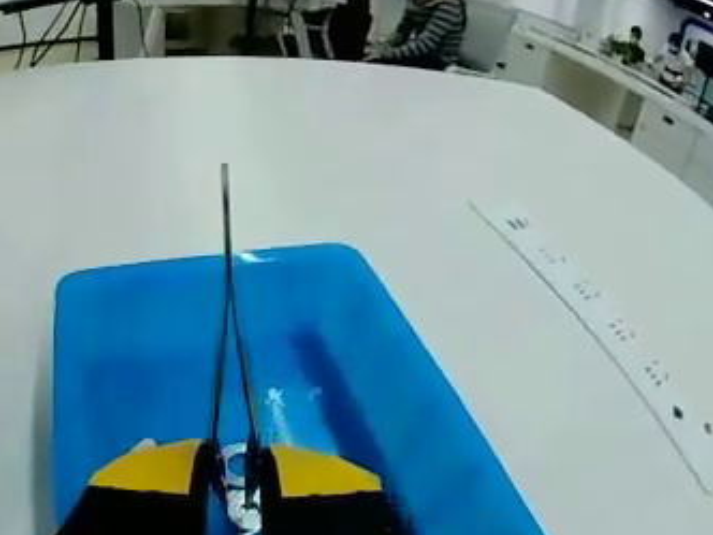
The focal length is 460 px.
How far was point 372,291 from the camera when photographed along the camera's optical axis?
177 millimetres

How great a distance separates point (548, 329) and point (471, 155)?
9.93 inches

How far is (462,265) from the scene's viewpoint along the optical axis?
297 mm

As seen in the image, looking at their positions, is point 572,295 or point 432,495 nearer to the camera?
point 432,495

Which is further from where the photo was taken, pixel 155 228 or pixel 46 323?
pixel 155 228

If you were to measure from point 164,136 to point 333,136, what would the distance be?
0.529 ft

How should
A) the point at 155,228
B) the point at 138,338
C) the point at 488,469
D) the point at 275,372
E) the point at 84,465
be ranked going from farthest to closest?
the point at 155,228
the point at 275,372
the point at 138,338
the point at 488,469
the point at 84,465

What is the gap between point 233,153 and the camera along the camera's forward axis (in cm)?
35.7

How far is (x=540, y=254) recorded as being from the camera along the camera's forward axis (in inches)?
13.03

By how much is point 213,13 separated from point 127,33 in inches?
23.54

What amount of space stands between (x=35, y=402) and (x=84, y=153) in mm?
241

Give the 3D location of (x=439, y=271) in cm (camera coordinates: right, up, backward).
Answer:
(5.3, -0.3, -28.6)

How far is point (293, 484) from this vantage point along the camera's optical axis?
90 millimetres

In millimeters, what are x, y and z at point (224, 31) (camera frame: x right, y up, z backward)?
(-716, 1392, -2318)

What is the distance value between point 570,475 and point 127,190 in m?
0.321

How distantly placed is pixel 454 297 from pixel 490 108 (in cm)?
48.8

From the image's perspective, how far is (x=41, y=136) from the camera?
323 mm

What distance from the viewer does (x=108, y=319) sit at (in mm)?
153

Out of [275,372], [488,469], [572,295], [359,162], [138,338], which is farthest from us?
[359,162]

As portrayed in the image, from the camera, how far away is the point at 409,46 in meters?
1.778

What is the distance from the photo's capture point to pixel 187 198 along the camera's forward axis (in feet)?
0.951

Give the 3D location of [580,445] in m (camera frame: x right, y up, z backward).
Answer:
(0.118, -0.088, -0.197)

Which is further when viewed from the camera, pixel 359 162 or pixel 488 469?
pixel 359 162
